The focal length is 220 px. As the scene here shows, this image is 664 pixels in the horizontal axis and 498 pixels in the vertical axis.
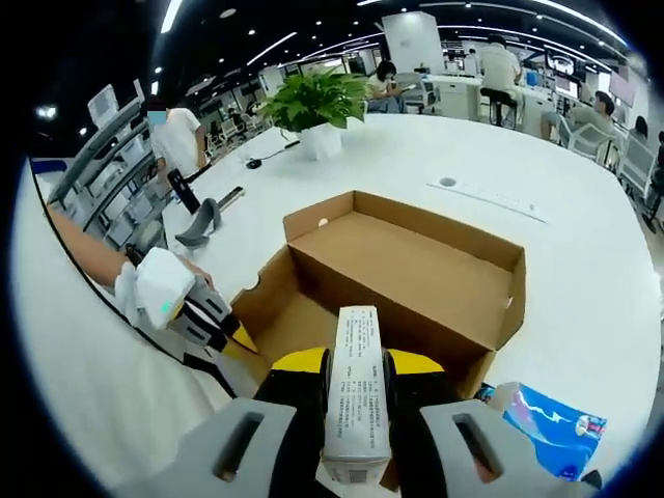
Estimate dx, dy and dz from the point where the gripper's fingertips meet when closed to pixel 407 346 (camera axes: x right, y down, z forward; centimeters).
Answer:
(5.8, 5.5, 11.0)

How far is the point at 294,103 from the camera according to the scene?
0.510 m

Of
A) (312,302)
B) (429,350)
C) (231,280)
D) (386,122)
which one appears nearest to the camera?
(429,350)

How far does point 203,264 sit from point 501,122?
2.971 m

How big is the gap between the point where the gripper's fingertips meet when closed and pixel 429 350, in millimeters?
129

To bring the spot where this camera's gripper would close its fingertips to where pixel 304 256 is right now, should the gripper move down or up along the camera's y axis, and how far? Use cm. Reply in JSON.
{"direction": "up", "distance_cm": 5.0}

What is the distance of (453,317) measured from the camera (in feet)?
0.639

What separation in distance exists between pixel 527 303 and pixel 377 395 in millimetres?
300

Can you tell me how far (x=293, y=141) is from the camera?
1007mm

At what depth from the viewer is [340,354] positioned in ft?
0.332

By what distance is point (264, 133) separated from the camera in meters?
1.512

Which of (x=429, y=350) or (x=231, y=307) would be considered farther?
(x=231, y=307)

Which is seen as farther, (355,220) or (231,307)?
(355,220)

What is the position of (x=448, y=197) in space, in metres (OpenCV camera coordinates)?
(0.216, -0.120, 0.428)

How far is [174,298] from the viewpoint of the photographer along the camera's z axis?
0.152 m

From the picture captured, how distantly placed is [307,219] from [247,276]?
20.4 cm

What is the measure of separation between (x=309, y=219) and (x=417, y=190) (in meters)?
0.275

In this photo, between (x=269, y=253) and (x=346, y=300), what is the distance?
24.6cm

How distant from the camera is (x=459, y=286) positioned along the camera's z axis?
23.1 cm

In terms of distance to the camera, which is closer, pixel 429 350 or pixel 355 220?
pixel 429 350

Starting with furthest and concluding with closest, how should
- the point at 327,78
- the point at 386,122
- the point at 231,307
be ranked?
1. the point at 386,122
2. the point at 327,78
3. the point at 231,307

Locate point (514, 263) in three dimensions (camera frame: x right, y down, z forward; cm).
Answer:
(22.5, 1.4, 23.5)

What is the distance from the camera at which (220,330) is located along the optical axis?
228 millimetres

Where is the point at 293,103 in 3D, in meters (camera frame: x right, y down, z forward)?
(-0.161, -0.434, 0.510)

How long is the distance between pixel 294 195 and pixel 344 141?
0.378 meters

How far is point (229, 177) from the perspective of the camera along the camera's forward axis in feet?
3.005

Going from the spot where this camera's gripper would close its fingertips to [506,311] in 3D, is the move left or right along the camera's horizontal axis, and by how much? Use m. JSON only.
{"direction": "right", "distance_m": 0.158}
